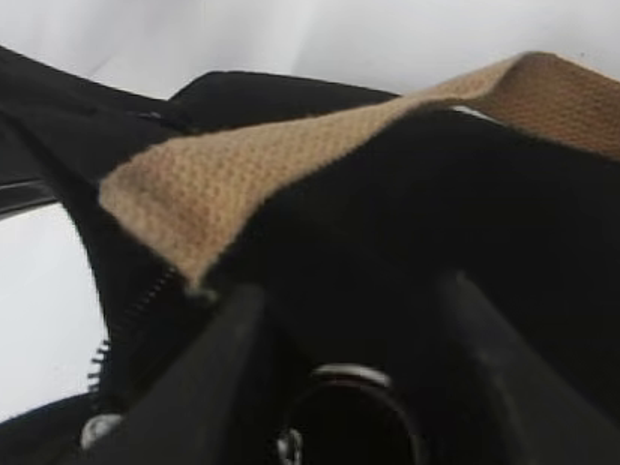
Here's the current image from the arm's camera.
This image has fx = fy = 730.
Camera distance of the point at (x=83, y=294)? (Unit: inches) Return JSON.
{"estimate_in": 13.3}
What is the depth separation between the point at (x=149, y=414) and the point at (x=89, y=72), the farther of the two? (Unit: inches) Return JSON.
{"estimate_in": 9.8}
delta depth the point at (x=39, y=308) vs the point at (x=604, y=152)? (Unit: inches) Return JSON.
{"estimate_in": 5.3}
